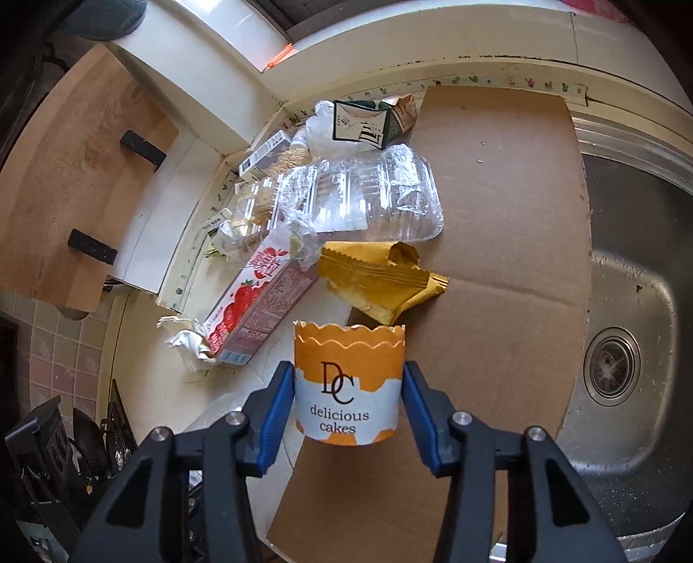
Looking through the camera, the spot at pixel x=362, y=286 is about 13.3 centimeters away.
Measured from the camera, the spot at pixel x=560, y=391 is 11.0 centimeters away.
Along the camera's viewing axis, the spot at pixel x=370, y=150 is 19.3 centimeters out.
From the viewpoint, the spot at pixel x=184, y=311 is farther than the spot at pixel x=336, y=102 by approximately 18.4 centimeters.
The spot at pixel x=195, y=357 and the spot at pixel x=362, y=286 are 21.8 centimeters apart.
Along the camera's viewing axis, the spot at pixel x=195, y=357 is 24.8 centimeters out.
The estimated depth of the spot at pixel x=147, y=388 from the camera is 38.2 centimeters.
